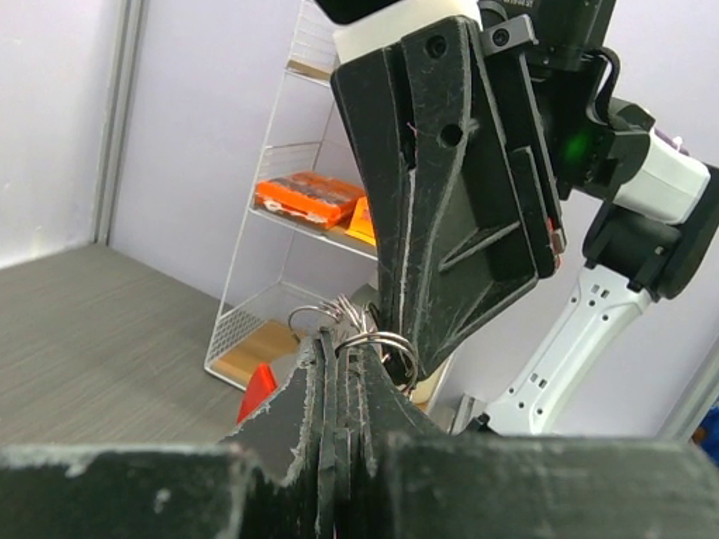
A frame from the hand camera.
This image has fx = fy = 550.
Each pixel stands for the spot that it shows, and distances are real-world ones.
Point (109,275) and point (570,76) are eight hundred sixteen millimetres apart.
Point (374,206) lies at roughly one hundred ninety millimetres from the camera.
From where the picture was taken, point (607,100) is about two hundred ninety-eight millimetres away.
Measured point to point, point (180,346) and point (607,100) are six hundred fifty-two millimetres apart.
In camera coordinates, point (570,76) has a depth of two hundred ninety-two millimetres.
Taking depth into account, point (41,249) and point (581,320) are eight hundred forty millimetres apart.
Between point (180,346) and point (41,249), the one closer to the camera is point (180,346).
